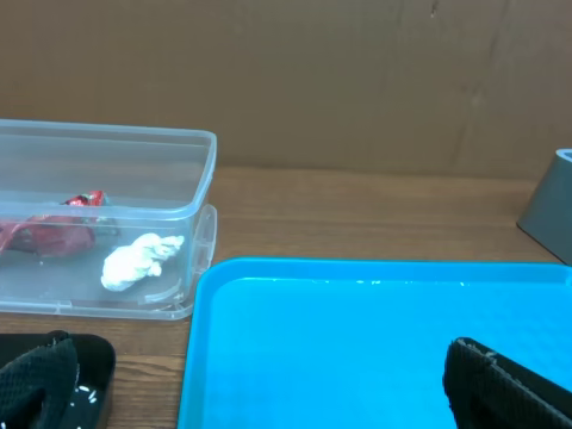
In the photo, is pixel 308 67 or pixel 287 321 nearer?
pixel 287 321

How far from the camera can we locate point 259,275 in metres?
0.375

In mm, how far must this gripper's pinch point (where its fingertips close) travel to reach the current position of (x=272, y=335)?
228

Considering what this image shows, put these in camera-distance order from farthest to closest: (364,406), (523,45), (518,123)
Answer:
(518,123) → (523,45) → (364,406)

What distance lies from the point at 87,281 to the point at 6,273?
0.065m

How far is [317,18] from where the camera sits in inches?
20.25

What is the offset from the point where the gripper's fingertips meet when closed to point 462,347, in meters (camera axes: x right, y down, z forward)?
(0.048, -0.003, -0.004)

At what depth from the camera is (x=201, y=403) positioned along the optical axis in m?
0.253

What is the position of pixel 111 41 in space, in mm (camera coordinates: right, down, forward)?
(-236, -234, 505)

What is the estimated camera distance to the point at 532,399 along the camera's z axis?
69 millimetres

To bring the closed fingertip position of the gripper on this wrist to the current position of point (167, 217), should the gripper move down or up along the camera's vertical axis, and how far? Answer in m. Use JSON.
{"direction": "up", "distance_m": 0.032}

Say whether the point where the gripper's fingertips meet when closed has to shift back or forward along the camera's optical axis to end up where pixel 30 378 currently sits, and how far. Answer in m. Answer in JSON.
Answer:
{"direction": "back", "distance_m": 0.021}

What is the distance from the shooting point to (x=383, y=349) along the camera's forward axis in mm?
313

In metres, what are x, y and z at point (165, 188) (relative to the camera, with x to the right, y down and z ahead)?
(-0.141, -0.030, 0.441)

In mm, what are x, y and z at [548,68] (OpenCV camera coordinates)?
(377, -210, 577)

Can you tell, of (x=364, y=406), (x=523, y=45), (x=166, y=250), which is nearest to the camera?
(x=364, y=406)

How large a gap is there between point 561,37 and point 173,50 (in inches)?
21.13

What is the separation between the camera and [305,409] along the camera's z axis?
0.856 ft

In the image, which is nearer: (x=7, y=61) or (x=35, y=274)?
(x=35, y=274)

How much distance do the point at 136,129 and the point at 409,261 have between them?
320 millimetres

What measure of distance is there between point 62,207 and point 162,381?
0.142m

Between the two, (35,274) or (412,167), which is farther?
(412,167)

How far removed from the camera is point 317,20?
0.516 m

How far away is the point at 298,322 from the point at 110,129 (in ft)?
0.916

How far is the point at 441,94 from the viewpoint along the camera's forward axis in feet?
1.909

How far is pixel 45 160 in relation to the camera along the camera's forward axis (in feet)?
1.359

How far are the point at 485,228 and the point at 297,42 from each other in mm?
349
